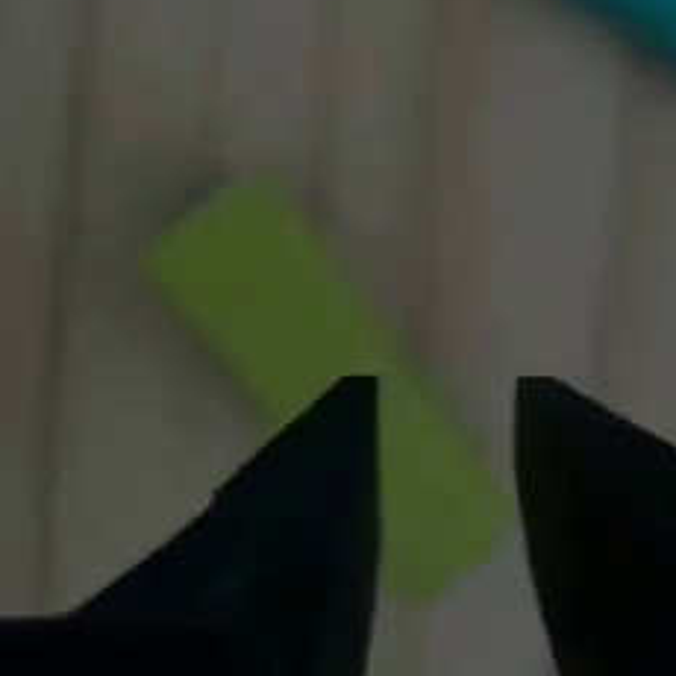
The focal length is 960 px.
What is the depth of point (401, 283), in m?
0.163
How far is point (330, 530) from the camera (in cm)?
6.9
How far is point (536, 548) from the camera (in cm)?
9.5
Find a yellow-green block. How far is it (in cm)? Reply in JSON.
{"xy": [254, 286], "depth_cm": 14.6}
